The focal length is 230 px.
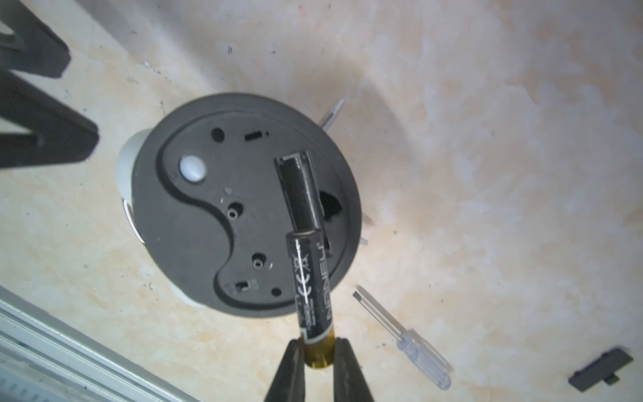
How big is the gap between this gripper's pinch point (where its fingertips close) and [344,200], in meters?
0.060

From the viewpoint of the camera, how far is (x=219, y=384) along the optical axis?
0.815 ft

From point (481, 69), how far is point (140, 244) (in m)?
0.271

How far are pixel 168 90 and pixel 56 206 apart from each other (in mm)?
130

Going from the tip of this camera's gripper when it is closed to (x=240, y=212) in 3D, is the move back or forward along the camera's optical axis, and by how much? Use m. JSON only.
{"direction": "forward", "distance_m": 0.021}

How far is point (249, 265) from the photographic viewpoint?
0.128m

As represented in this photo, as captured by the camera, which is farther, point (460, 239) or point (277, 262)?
point (460, 239)

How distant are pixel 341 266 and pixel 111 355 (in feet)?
0.907

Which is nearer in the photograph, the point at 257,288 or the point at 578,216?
the point at 257,288

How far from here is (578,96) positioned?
0.455 feet

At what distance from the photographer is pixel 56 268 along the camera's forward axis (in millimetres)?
194

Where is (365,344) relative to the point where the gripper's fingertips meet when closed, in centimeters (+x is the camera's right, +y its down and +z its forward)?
(4.5, 7.1, 12.6)

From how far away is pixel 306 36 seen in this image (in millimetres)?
132

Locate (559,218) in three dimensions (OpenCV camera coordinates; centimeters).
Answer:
(18.1, 0.4, 16.9)

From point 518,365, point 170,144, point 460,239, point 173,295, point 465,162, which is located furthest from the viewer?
point 518,365

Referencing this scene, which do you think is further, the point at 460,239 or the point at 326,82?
the point at 460,239

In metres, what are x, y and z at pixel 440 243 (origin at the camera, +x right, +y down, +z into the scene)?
(0.097, 0.023, 0.179)

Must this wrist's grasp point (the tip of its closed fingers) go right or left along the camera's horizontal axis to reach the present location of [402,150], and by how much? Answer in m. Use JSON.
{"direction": "right", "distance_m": 0.057}

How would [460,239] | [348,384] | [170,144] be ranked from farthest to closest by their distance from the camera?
[460,239]
[170,144]
[348,384]

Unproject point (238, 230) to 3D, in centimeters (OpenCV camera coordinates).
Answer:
(-4.2, 0.9, 12.0)

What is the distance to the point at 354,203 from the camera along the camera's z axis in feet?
0.369

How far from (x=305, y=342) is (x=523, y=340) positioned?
0.816ft

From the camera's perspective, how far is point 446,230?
0.574 ft

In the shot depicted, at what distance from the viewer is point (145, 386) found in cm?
24.7

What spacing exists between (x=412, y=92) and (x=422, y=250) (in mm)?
109

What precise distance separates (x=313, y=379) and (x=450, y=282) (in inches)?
6.70

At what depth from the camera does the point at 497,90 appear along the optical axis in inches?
5.47
